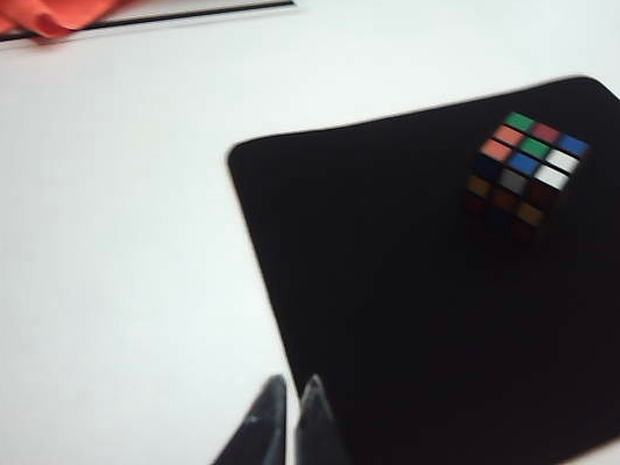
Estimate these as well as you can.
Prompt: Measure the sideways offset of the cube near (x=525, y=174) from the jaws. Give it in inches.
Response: right: 4.8

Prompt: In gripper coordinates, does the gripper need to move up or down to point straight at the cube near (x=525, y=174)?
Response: down

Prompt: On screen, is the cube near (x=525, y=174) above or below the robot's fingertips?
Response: above

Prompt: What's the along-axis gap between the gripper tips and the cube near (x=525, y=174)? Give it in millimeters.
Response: 236

